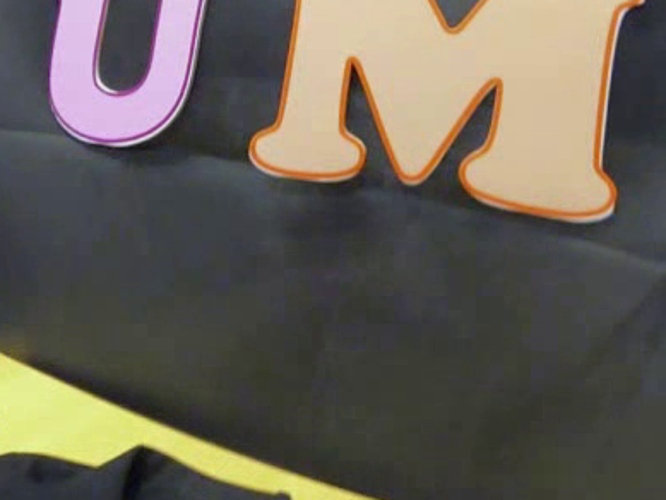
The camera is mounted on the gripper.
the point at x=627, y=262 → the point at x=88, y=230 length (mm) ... 616
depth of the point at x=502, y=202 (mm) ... 535
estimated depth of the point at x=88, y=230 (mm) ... 666
